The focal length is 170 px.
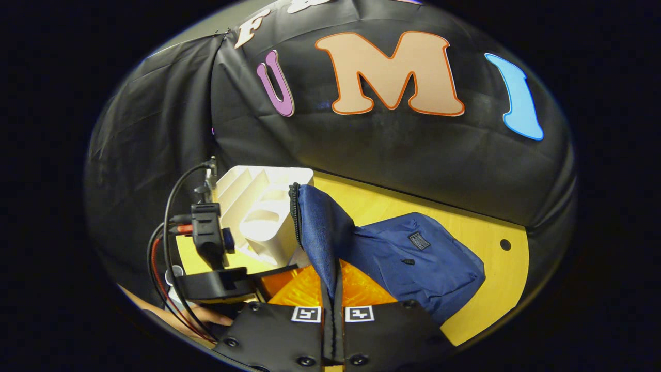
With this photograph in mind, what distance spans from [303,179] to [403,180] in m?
0.319

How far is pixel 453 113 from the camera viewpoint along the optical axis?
0.281m

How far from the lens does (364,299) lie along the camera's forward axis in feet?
0.252

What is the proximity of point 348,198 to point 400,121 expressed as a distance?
33.9 centimetres

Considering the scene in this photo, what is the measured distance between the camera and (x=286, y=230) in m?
0.307

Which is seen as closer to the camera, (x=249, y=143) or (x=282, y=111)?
(x=282, y=111)

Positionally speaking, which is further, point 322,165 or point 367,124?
point 322,165

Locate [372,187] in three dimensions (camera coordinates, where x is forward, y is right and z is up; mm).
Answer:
(616, 159, 19)

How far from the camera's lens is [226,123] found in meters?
0.749

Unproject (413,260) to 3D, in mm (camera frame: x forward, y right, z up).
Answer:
(306, 184, -174)

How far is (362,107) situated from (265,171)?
0.358 metres

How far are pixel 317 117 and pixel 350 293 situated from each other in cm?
54.8

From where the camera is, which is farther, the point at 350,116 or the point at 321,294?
the point at 350,116

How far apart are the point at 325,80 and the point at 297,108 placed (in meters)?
0.166

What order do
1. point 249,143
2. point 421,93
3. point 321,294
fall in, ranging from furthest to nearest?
point 249,143, point 421,93, point 321,294

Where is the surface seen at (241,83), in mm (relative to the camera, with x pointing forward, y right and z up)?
(568, -450, 614)

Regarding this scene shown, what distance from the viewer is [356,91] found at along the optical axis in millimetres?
360

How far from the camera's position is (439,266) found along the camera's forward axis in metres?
0.273

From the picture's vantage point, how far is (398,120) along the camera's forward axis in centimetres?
37.7

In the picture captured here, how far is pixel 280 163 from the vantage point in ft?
2.647

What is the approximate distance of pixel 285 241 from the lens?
30.5cm

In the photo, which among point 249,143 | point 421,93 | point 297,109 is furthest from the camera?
point 249,143

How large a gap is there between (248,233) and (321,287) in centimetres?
24.2
